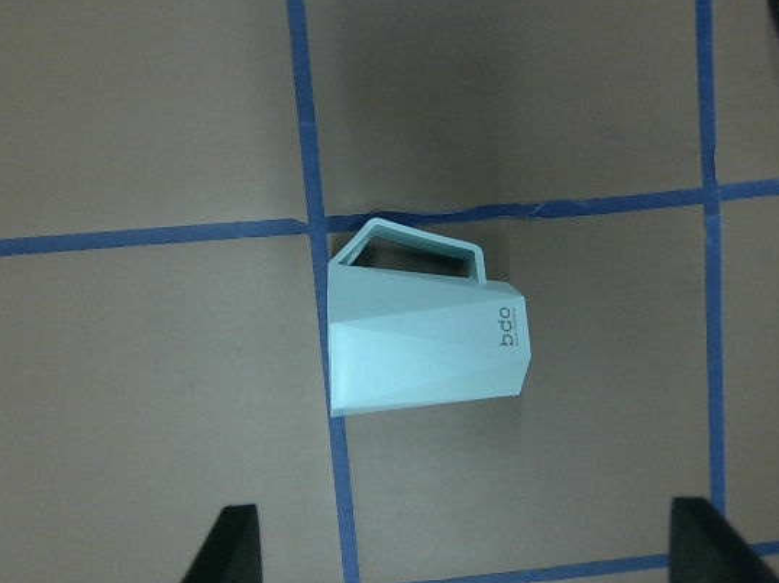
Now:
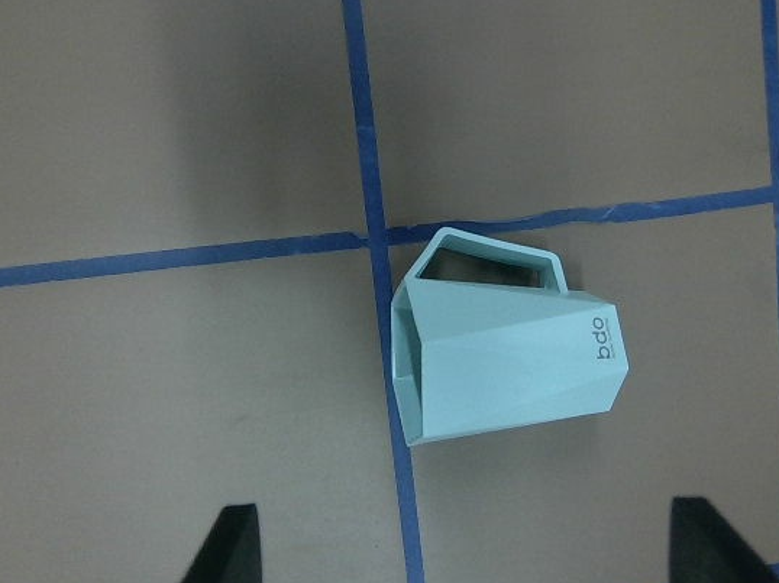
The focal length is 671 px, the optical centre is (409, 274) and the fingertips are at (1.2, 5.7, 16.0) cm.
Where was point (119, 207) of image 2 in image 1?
[86, 190]
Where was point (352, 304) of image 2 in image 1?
[293, 285]
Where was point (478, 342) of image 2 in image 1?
[387, 325]
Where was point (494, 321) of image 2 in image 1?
[405, 307]
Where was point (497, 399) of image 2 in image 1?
[404, 379]
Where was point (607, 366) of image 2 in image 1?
[510, 353]
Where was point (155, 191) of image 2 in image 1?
[117, 177]
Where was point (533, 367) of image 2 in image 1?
[439, 351]
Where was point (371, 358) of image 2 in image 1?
[310, 334]
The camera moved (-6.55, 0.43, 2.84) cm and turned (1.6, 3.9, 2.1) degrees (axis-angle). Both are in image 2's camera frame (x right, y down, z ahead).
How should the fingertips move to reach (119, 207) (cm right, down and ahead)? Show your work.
In image 1: (86, 190)
Lens distortion: small
With the camera's turn undone = (86, 190) rotated by (-1.6, -3.9, -2.1) degrees = (26, 219)
Parallax in x = 26 − 119 = -93 px
Pixels from centre = 26 − 409 = -383 px
Depth = (focal length × move right − pixels from centre × move ahead) ÷ parallax = (671 × (-6.55) − (-383) × 2.84) ÷ (-93) = (-4395.05 − (-1087.72)) ÷ (-93) = -3307.33 ÷ (-93) = 35.6 cm
Right of the camera = (x − centre x) × depth ÷ focal length = (119 − 409) × 35.6 ÷ 671 = -15.4 cm
Down from the camera = (y − centre y) × depth ÷ focal length = (207 − 274) × 35.6 ÷ 671 = -3.6 cm
From the fingertips = (right, down, depth) − fingertips = (-15.4, -3.6, 35.6) − (1.2, 5.7, 16.0) = (-16.6, -9.3, 19.6) cm
Between the fingers? no
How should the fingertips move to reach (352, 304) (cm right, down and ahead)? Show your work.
In image 1: (293, 285)
Lens distortion: small
With the camera's turn undone = (293, 285) rotated by (-1.6, -3.9, -2.1) degrees = (246, 309)
Parallax in x = 246 − 352 = -106 px
Pixels from centre = 246 − 409 = -163 px
Depth = (focal length × move right − pixels from centre × move ahead) ÷ parallax = (671 × (-6.55) − (-163) × 2.84) ÷ (-106) = (-4395.05 − (-462.92)) ÷ (-106) = -3932.13 ÷ (-106) = 37.1 cm
Right of the camera = (x − centre x) × depth ÷ focal length = (352 − 409) × 37.1 ÷ 671 = -3.2 cm
Down from the camera = (y − centre y) × depth ÷ focal length = (304 − 274) × 37.1 ÷ 671 = 1.7 cm
From the fingertips = (right, down, depth) − fingertips = (-3.2, 1.7, 37.1) − (1.2, 5.7, 16.0) = (-4.4, -4.0, 21.1) cm
Between the fingers? no
